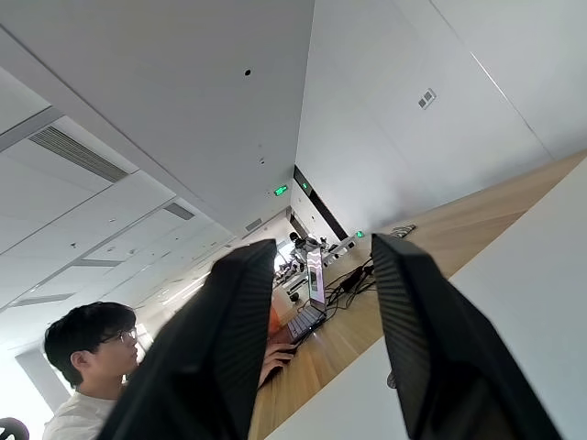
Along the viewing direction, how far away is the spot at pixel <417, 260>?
approximately 7 cm

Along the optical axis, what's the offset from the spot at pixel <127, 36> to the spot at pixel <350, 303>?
approximately -20 cm

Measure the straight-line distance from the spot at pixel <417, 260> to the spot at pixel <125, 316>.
approximately 95 cm

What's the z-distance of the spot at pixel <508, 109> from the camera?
approximately 90 cm

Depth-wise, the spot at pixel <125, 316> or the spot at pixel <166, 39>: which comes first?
the spot at pixel <125, 316>

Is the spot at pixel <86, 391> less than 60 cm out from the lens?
no

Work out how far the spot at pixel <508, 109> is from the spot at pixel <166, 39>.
approximately 135 cm

